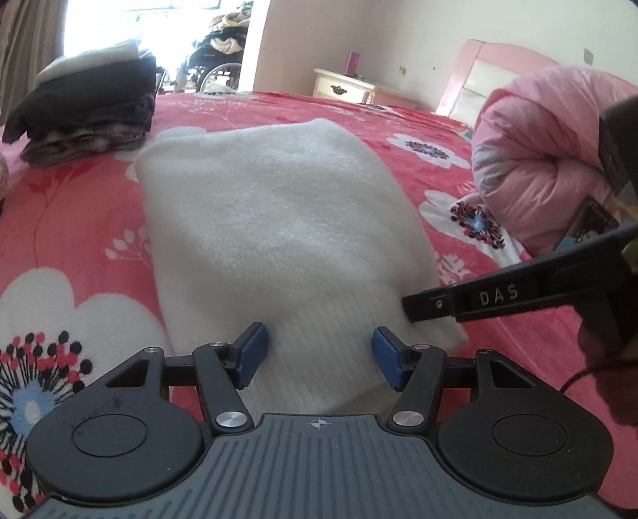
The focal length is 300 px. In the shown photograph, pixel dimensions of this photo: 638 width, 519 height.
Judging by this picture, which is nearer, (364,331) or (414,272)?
(364,331)

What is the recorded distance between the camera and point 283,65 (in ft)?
5.261

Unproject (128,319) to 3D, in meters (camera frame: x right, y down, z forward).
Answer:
(-0.136, 0.039, 0.178)

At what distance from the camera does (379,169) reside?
272 mm

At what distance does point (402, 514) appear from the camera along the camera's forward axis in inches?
1.38

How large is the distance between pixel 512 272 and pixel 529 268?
0.033 feet

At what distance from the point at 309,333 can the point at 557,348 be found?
29.2 cm

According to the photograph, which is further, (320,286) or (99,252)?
(99,252)

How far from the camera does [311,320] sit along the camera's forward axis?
0.153 metres

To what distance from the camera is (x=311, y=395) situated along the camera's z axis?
0.446 ft

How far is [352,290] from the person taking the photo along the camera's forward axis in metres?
0.175

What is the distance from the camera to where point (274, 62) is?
5.151ft

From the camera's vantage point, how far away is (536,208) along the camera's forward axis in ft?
1.192

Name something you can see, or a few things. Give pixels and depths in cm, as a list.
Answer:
- sweater [279, 224]: 19.7 cm

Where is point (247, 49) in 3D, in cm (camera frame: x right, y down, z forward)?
(-49.8, -144.8, 159.8)

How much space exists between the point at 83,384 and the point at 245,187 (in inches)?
7.28

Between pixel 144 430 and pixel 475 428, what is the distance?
0.245 ft

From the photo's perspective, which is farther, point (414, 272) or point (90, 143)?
point (90, 143)
